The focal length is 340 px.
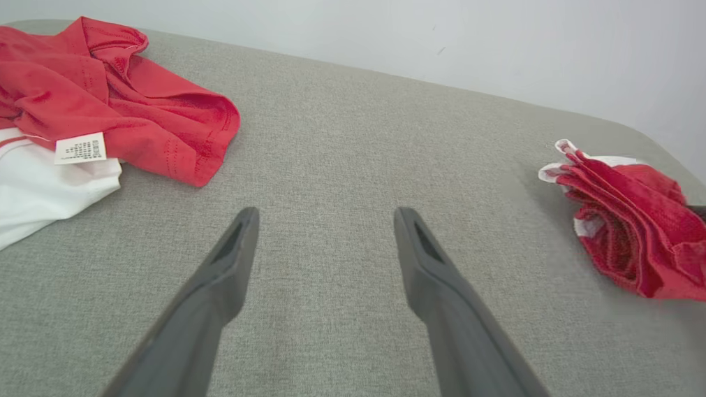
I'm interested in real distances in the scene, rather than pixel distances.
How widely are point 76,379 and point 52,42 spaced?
29.0 cm

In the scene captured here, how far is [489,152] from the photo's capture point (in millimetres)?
371

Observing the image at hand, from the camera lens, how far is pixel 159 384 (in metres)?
0.057

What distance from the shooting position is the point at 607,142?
52.8cm

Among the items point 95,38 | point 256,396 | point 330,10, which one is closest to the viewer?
point 256,396

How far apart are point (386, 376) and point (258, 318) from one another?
7.9 centimetres

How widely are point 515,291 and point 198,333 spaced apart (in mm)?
248

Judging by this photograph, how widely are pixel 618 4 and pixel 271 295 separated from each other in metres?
0.784

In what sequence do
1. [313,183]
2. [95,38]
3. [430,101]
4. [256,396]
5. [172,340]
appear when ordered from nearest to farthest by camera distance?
[172,340] → [256,396] → [313,183] → [95,38] → [430,101]

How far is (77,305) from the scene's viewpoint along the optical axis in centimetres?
16.8

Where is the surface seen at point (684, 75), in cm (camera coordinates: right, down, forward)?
(72.6, -26.8, 76.5)

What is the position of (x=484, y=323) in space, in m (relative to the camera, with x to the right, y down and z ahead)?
(0.025, 0.024, 0.069)

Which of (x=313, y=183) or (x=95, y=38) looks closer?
(x=313, y=183)

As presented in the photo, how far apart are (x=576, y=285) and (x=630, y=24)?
0.642 metres

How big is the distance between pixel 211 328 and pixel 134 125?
0.181m

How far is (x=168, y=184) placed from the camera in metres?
0.223

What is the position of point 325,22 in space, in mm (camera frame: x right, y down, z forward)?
(-46, -294, 555)

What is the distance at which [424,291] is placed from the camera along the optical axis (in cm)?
8.1

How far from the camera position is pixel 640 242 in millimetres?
277

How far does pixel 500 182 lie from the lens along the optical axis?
1.107ft

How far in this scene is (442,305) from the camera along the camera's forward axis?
0.074m

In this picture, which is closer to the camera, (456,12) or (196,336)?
(196,336)

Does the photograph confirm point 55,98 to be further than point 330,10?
No
